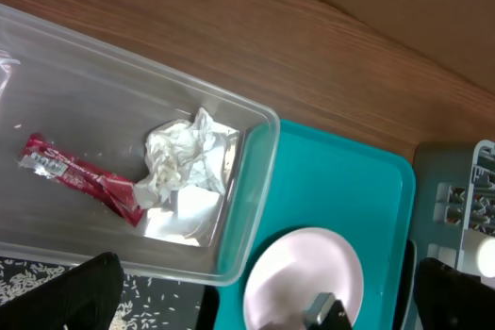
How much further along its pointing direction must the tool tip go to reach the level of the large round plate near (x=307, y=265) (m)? 0.260 m
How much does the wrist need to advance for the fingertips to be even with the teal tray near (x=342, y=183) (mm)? 339 mm
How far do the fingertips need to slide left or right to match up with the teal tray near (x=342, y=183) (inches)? 4.4 in right
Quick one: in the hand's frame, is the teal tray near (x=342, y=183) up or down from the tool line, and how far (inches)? 6.6 in down
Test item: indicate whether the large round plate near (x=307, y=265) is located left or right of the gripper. Right
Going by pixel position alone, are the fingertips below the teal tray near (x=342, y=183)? Yes
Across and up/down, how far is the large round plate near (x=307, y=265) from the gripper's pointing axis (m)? 0.055 m right, then 0.258 m down
